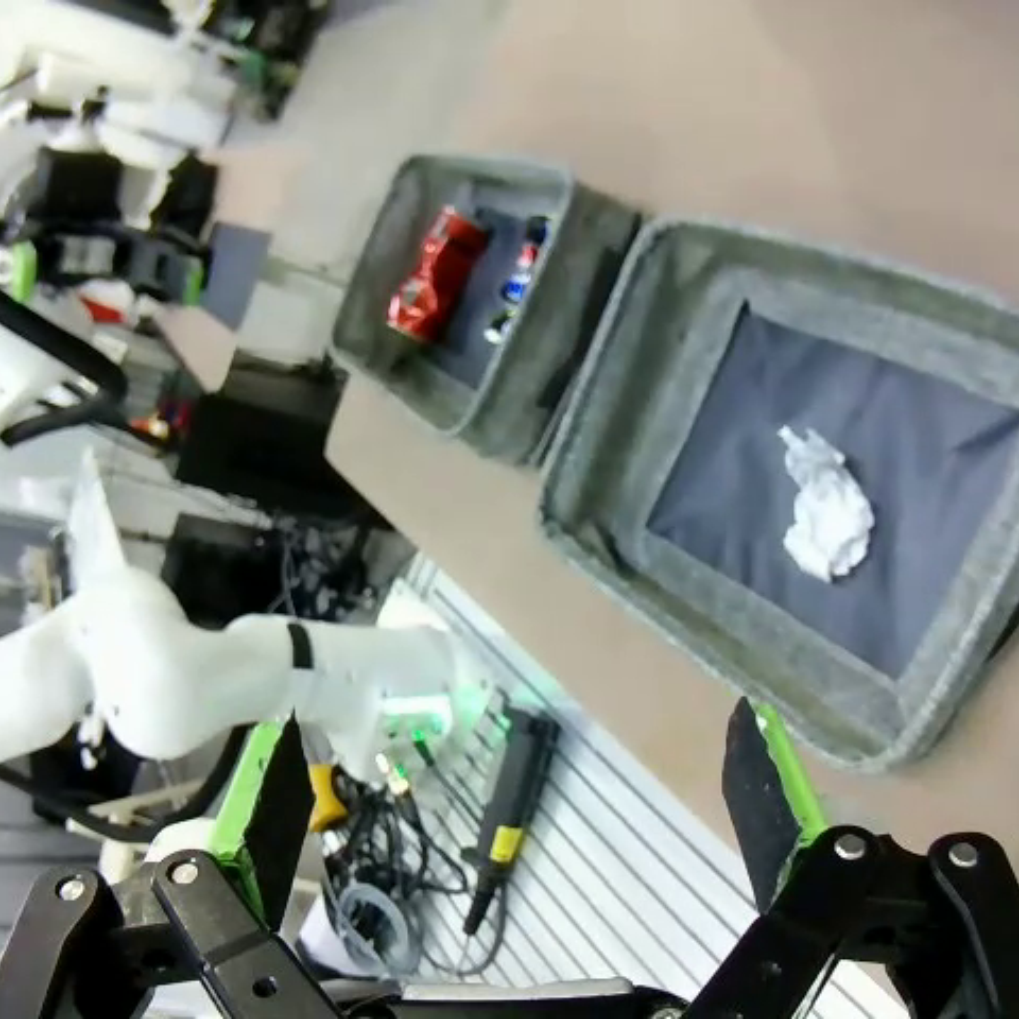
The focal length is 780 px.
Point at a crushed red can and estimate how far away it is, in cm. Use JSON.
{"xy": [423, 306], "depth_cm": 72.9}
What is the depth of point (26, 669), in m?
0.638
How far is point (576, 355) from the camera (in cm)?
57.7
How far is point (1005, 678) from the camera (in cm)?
30.9
